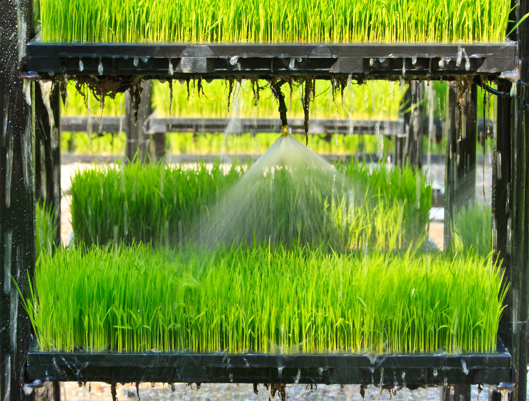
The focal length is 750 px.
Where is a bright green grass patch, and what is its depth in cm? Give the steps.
Pixel: (265, 300)
Edge pixels: (28, 300), (502, 300)
Span in the image = 502 - 28 = 474 px
Actual span: about 60.2 cm
Distance = focal length * actual span / span in the image = 750 * 60.2 / 474 = 95.3 cm
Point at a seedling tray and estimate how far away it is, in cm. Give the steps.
Pixel: (268, 60)
Edge pixels: (24, 60), (513, 60)
Span in the image = 513 - 24 = 489 px
Actual span: about 58.0 cm
Distance = focal length * actual span / span in the image = 750 * 58.0 / 489 = 89.0 cm
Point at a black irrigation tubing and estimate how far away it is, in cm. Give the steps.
Pixel: (490, 88)
Edge pixels: (473, 80), (509, 97)
Span in the image = sqrt((509 - 473)^2 + (97 - 80)^2) = 40 px
Actual span: about 5.0 cm
Distance = focal length * actual span / span in the image = 750 * 5.0 / 40 = 93.8 cm
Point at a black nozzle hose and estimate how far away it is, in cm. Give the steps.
Pixel: (281, 102)
Edge pixels: (277, 82), (285, 125)
Span in the image = sqrt((285 - 277)^2 + (125 - 82)^2) = 44 px
Actual span: about 6.0 cm
Distance = focal length * actual span / span in the image = 750 * 6.0 / 44 = 102.3 cm
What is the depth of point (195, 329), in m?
0.951
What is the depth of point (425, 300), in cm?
95.4
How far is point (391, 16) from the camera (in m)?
0.928
